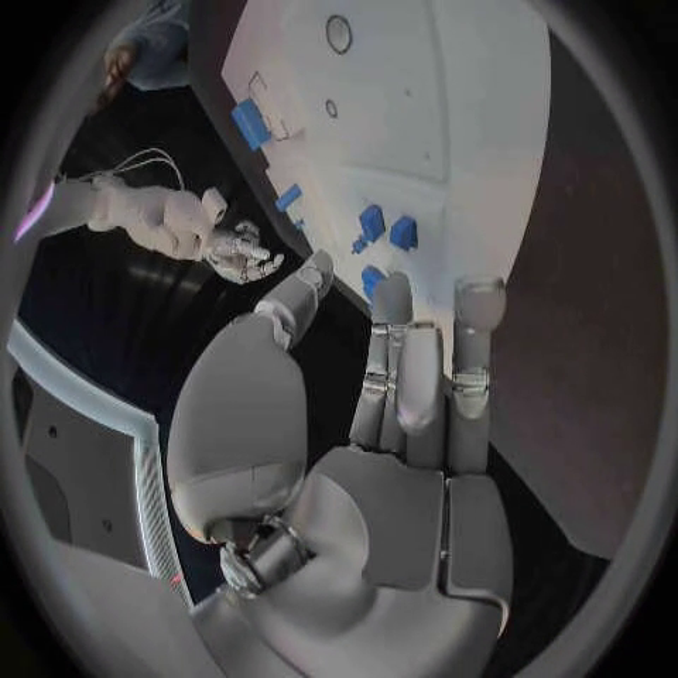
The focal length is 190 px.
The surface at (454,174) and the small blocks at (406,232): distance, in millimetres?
51 mm

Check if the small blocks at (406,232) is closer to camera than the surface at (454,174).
no

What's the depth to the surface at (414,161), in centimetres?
9.2 cm

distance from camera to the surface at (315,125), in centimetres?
13.1 cm

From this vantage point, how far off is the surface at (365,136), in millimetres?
104 mm

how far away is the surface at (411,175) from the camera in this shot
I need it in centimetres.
10.6 cm

